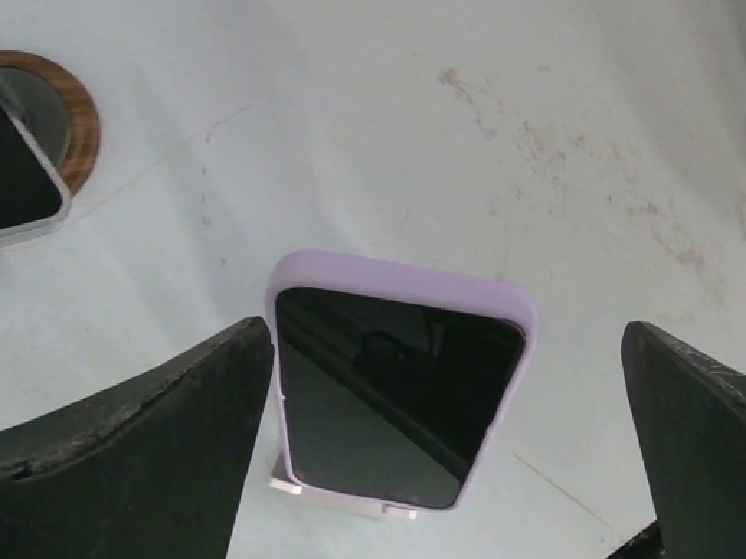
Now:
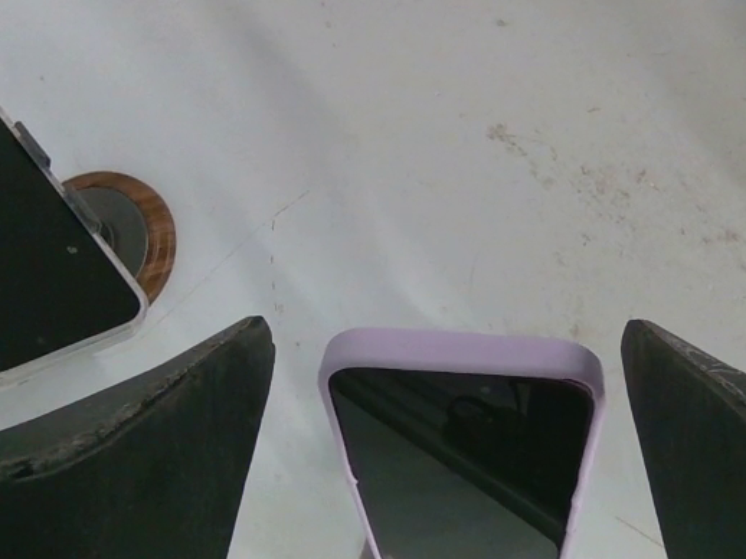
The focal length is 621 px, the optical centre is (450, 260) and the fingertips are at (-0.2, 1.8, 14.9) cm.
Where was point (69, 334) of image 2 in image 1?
out of view
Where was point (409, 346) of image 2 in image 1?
[361, 273]
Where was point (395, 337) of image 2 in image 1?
[348, 263]
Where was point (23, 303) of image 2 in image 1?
out of view
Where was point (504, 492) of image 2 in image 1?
[409, 424]
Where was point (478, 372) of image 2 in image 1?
[421, 304]
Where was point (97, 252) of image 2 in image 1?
[17, 140]
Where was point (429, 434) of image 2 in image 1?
[340, 363]
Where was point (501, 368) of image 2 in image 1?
[443, 302]
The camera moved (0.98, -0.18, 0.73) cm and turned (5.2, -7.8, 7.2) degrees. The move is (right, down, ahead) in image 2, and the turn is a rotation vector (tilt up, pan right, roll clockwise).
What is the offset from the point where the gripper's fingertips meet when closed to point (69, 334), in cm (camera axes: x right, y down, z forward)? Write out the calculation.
Same point in image 1: out of view, so can't triangulate
Estimated depth ≈ 24.4 cm
Right of the camera = (x - centre x) * depth / focal length = (69 - 450) * 24.4 / 621 = -15.0 cm
Down from the camera = (y - centre y) * depth / focal length = (334 - 260) * 24.4 / 621 = 2.9 cm
Offset = (right, down, depth) - fingertips = (-15.0, 2.9, 24.4) - (-0.2, 1.8, 14.9) = (-14.8, 1.1, 9.5) cm
Between the fingers? no
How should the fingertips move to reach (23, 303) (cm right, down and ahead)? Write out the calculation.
Same point in image 1: out of view, so can't triangulate
Estimated depth ≈ 24.2 cm
Right of the camera ≈ -16.9 cm
Down from the camera ≈ 1.7 cm
Offset = (right, down, depth) - fingertips = (-16.9, 1.7, 24.2) - (-0.2, 1.8, 14.9) = (-16.7, -0.1, 9.3) cm
Between the fingers? no
